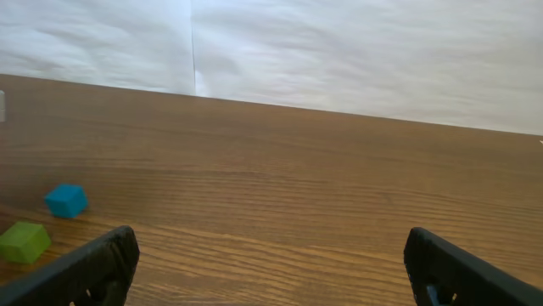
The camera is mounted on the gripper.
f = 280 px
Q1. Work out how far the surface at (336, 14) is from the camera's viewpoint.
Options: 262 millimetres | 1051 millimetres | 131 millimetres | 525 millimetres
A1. 525 millimetres

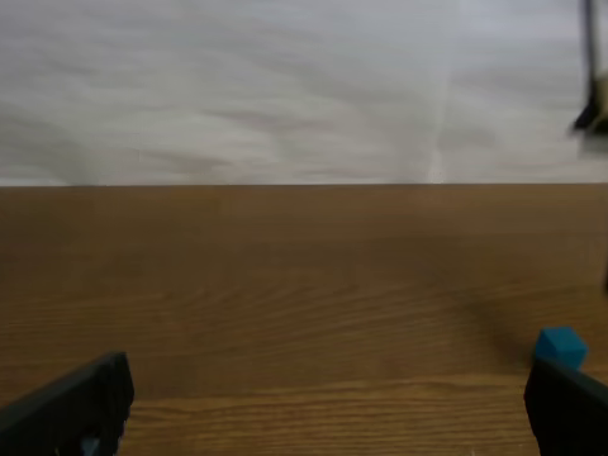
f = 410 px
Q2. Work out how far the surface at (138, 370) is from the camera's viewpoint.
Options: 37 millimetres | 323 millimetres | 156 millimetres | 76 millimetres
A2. 323 millimetres

